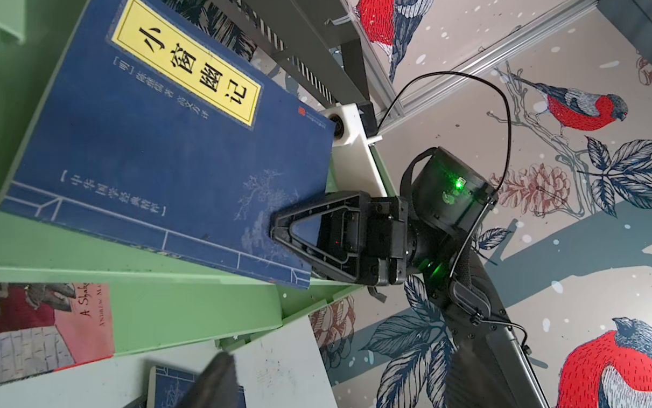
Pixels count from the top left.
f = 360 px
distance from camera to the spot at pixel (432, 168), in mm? 344 mm
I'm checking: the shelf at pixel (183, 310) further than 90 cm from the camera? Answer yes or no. no
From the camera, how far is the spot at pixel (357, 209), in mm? 287 mm
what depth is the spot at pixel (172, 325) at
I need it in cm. 39.1 cm
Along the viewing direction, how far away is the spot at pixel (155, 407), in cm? 46.1 cm
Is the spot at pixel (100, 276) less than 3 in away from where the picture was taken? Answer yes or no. no
